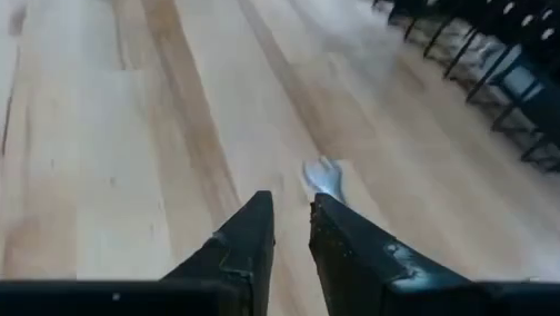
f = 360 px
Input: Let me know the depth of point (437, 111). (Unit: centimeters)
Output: 33.1 centimeters.
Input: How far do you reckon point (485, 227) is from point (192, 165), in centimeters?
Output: 19.8 centimeters.
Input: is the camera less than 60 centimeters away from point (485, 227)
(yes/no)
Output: Yes.
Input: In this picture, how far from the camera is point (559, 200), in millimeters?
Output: 285 millimeters.
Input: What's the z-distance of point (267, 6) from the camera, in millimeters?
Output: 400 millimeters.
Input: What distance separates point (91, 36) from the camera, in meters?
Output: 0.296 meters.
